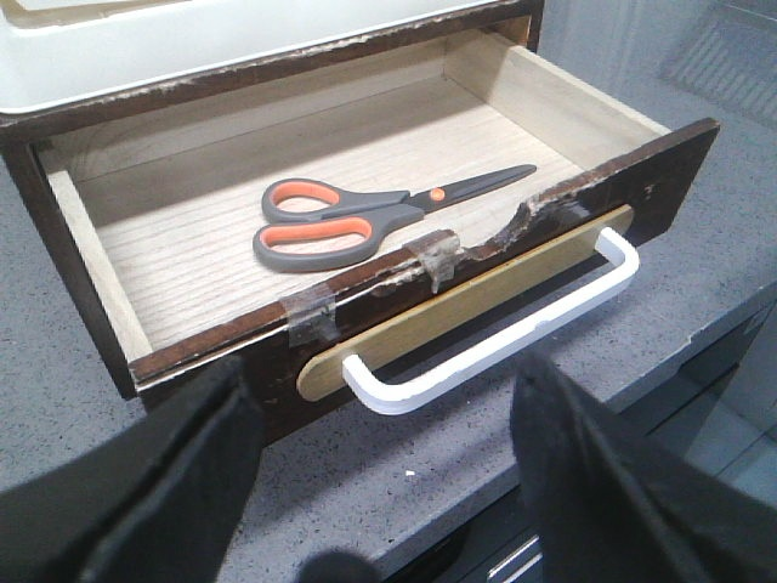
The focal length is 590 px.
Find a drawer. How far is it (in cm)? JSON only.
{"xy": [154, 191], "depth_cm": 37.8}
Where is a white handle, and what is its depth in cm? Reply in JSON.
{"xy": [390, 400], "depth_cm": 23.5}
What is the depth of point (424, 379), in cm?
24.4
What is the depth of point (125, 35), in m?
0.28
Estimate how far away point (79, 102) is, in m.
0.29
